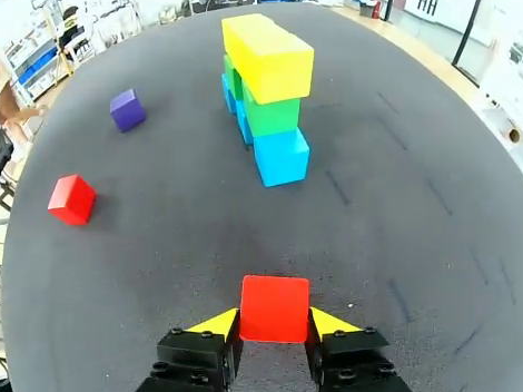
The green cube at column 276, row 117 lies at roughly 12.9 centimetres from the camera.
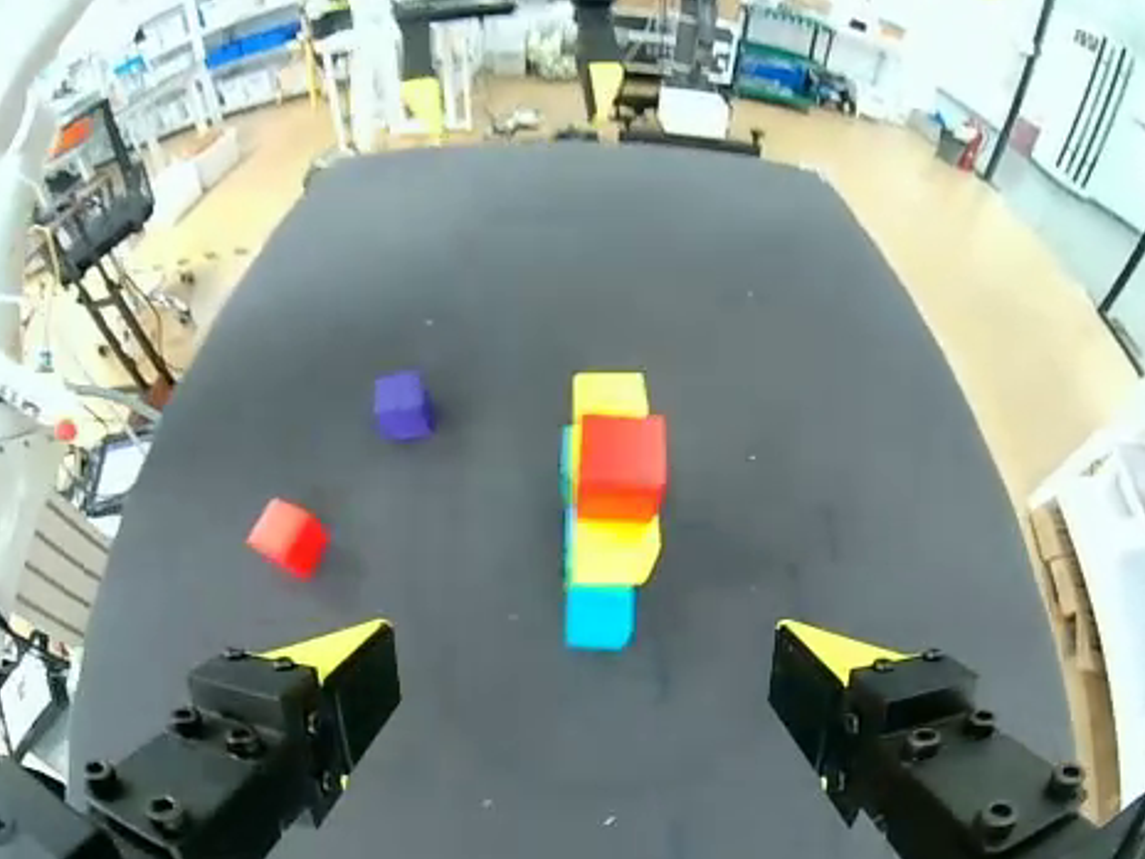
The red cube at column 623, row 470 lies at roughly 17.6 centimetres from the camera.
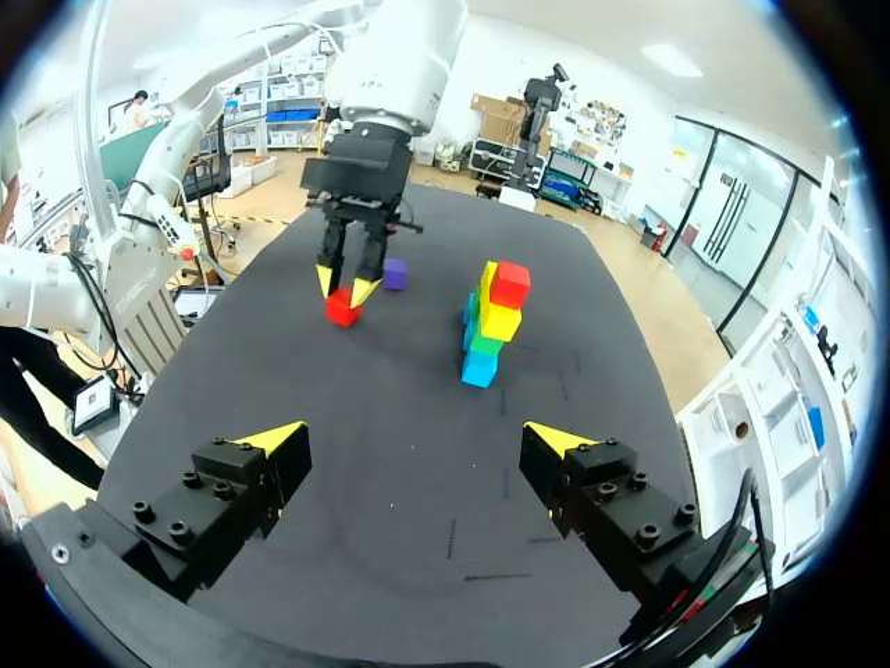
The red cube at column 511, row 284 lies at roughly 25.0 centimetres from the camera.
